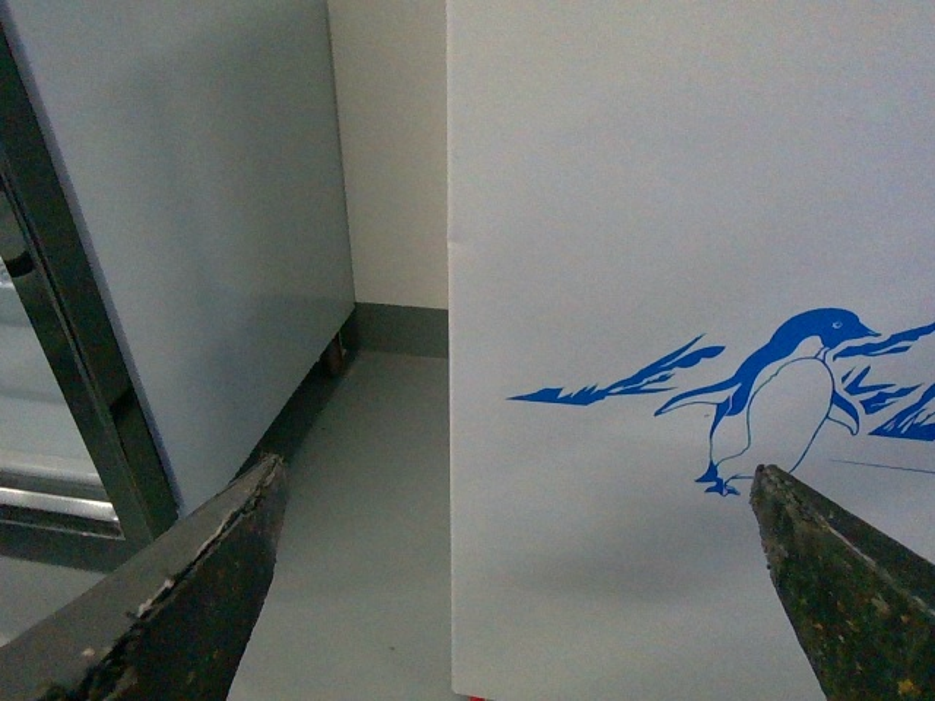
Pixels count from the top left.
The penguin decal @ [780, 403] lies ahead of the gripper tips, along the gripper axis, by 193 mm.
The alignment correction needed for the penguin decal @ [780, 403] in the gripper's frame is 168 mm right and 116 mm down.
